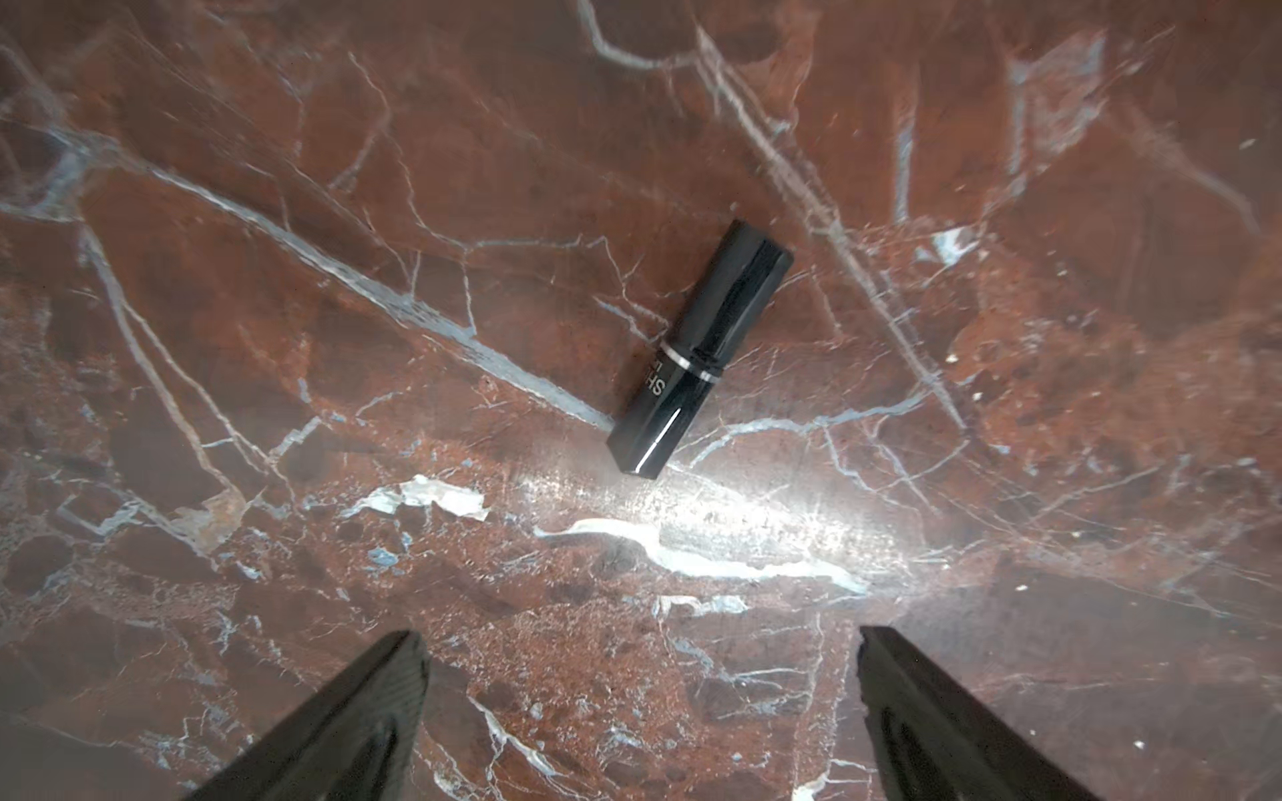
The overall length of the glossy black lipstick tube @ (701, 350) works out to 7.8 centimetres.
The glossy black lipstick tube @ (701, 350) is roughly 1.9 centimetres across.
The straight-line distance between the red marble table @ (278, 209) and the glossy black lipstick tube @ (701, 350) is 13.4 centimetres.
Measured from the camera, the glossy black lipstick tube @ (701, 350) is 12.6 centimetres away.
